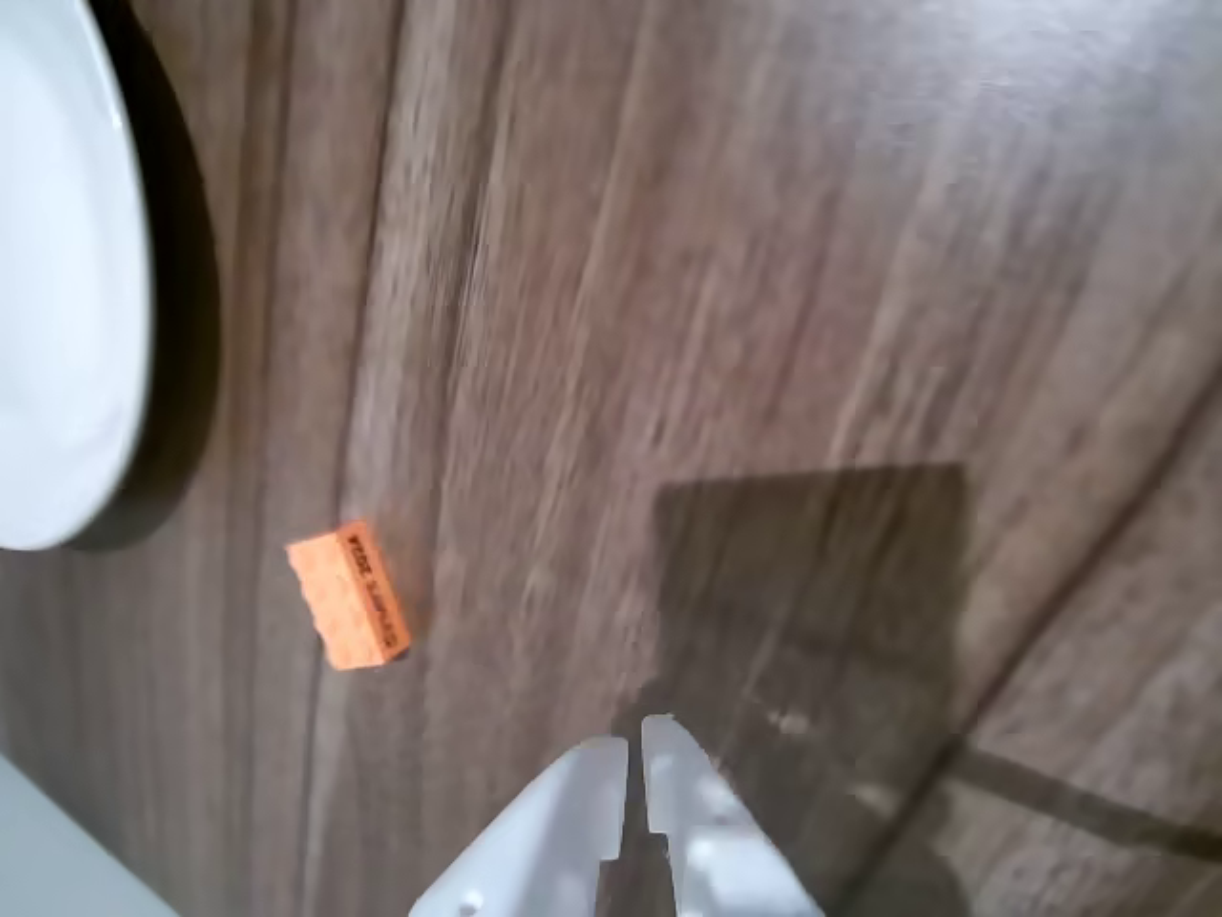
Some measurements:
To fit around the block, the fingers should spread 22 mm.
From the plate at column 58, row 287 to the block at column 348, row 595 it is 134 mm.
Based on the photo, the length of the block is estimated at 35 mm.
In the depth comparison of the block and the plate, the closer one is the block.
